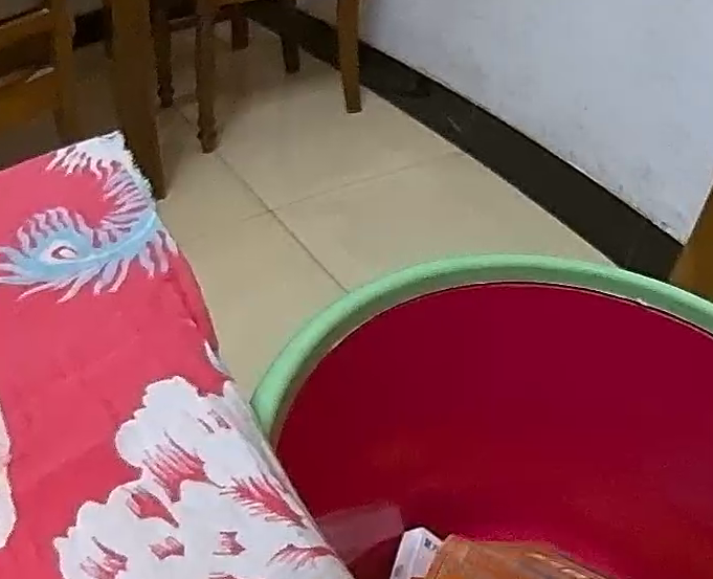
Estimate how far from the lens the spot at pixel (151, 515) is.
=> 17.0 cm.
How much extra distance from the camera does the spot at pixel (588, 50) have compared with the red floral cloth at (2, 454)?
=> 92.1 cm.
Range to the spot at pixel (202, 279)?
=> 113.8 cm.
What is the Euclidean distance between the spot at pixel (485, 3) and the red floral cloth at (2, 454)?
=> 134.7 cm.
